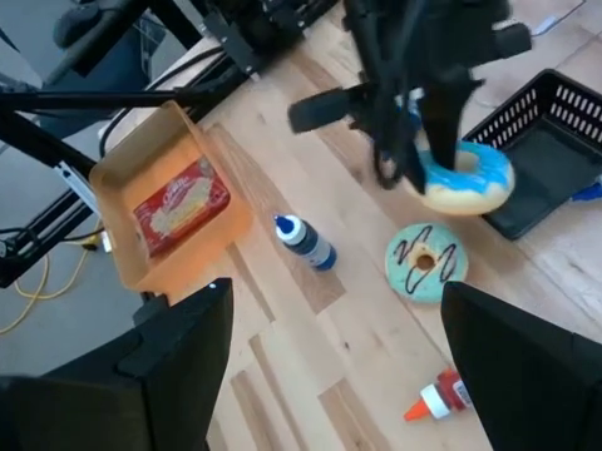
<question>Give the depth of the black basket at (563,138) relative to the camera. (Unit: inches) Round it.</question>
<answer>~16 in</answer>
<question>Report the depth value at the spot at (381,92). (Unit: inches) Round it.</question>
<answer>~11 in</answer>
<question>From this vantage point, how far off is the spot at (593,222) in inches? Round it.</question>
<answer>~15 in</answer>
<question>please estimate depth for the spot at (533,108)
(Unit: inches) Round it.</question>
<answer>~17 in</answer>
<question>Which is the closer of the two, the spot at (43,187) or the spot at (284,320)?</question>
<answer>the spot at (284,320)</answer>
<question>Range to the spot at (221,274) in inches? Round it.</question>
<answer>~21 in</answer>
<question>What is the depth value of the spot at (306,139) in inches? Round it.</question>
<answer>~22 in</answer>
